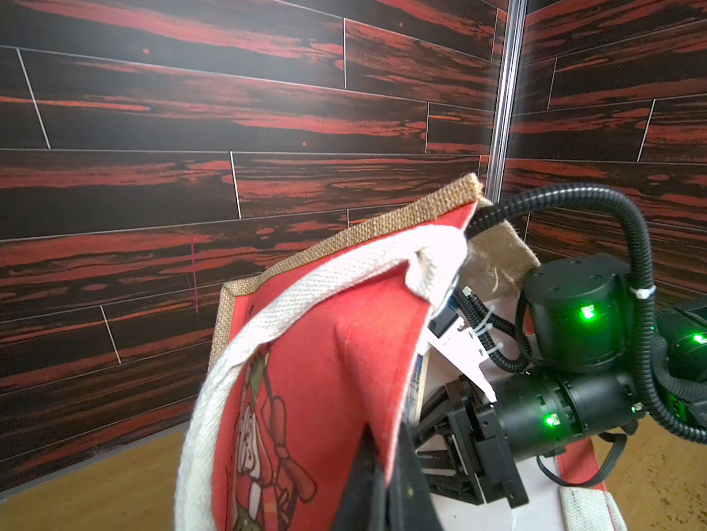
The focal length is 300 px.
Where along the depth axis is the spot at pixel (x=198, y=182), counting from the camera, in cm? roughly 53.1 cm
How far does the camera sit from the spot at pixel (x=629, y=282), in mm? roughly 158 mm
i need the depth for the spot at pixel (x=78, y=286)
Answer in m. roughly 0.500 m
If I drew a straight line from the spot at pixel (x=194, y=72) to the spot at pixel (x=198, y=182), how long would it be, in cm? roughly 15.4 cm
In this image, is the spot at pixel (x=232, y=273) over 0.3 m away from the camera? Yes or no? yes
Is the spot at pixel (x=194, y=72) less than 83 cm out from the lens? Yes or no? yes
